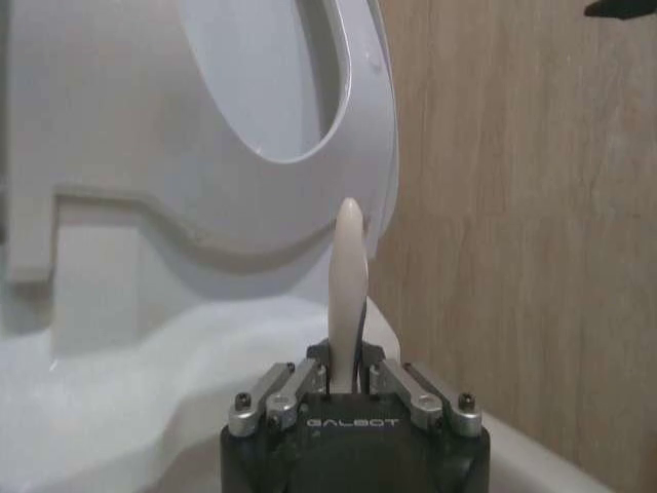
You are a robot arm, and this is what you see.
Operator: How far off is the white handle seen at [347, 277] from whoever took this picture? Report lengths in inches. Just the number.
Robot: 7.7
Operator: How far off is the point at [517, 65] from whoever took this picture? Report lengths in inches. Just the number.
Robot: 24.4
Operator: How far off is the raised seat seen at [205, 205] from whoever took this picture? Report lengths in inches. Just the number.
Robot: 10.8
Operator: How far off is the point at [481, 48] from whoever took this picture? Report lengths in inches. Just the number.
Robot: 26.2
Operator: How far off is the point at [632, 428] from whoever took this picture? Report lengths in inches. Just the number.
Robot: 19.8
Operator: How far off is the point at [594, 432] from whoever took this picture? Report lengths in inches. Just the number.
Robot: 21.0
